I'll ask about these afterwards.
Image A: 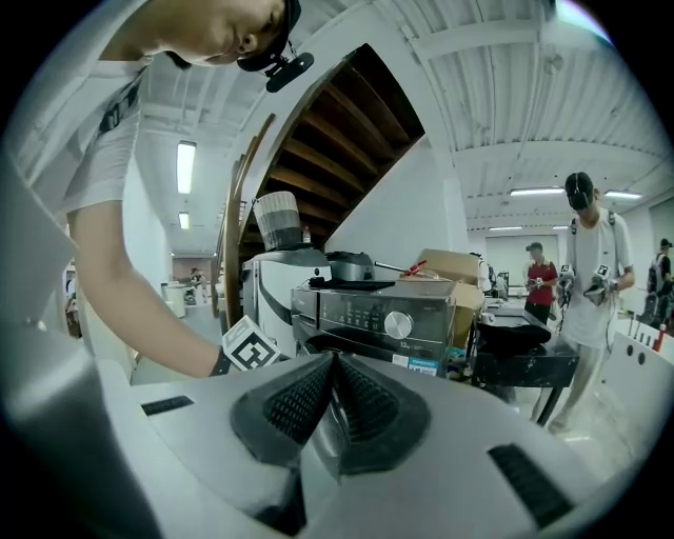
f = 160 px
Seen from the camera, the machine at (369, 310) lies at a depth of 0.42 m.
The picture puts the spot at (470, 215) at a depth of 3.98 m.
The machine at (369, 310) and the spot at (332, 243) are 2.09 m apart.
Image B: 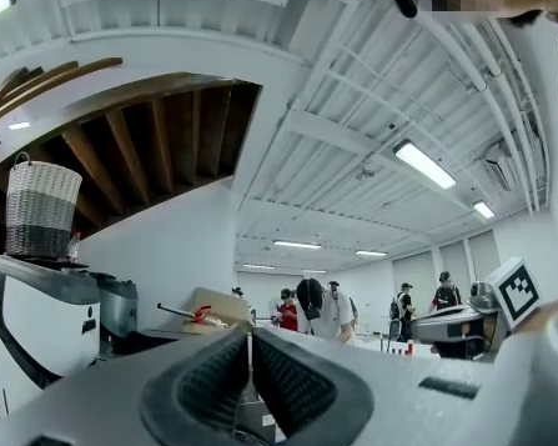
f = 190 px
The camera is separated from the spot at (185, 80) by 0.93 m.
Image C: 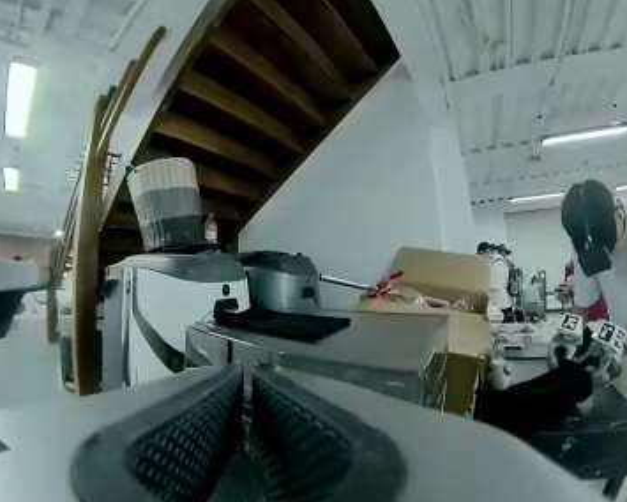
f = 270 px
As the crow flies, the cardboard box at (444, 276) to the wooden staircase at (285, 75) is 1.62 m.
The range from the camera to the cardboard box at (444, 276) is 1.62 m.
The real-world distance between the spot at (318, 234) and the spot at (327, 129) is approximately 0.84 m.
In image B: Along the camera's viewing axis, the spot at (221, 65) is 0.99 m out.
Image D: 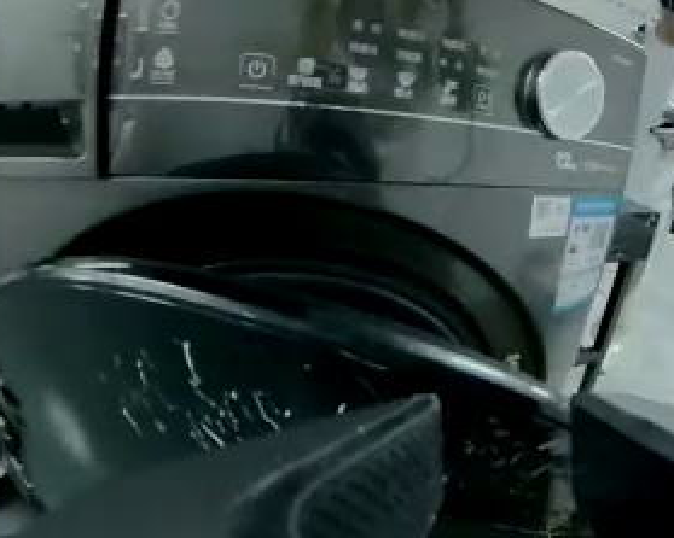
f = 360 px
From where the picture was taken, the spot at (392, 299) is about 0.28 m away.
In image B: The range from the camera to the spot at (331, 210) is 3.82 m.
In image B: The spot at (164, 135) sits 1.24 m from the camera.
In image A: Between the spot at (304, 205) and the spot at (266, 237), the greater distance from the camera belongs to the spot at (304, 205).
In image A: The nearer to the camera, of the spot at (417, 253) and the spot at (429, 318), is the spot at (429, 318).
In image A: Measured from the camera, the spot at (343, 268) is 1.61 m away.
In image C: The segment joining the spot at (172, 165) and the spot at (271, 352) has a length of 1.02 m.
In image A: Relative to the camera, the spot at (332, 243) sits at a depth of 2.42 m.
